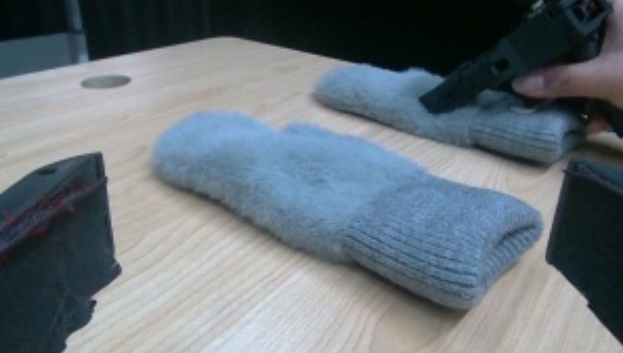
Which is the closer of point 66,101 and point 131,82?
point 66,101

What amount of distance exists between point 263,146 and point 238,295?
0.095 m

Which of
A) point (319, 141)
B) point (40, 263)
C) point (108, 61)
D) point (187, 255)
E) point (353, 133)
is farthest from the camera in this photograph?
point (108, 61)

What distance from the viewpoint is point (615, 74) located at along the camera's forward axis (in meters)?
0.291

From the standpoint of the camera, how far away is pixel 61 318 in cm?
7.7

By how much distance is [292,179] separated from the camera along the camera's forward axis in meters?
0.247

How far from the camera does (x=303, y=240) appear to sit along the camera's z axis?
0.227 m

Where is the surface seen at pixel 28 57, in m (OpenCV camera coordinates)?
(-0.866, -0.362, 1.327)

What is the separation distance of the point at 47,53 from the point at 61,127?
4.068 feet

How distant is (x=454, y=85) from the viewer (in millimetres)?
357

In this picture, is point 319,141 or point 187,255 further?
point 319,141

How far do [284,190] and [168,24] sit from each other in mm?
1762

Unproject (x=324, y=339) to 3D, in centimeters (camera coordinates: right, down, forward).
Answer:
(0.5, 6.4, 18.3)

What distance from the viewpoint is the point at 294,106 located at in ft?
1.377

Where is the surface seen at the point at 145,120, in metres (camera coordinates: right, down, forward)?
(-0.139, -0.047, 0.373)

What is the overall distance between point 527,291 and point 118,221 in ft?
0.684

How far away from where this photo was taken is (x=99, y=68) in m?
0.504

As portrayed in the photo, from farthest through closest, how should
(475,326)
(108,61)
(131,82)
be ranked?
(108,61)
(131,82)
(475,326)

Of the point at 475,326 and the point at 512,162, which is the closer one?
the point at 475,326

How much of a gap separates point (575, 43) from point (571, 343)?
7.98 inches

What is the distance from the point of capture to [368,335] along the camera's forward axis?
18.6cm

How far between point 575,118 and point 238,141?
0.245m

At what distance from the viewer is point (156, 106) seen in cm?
40.3
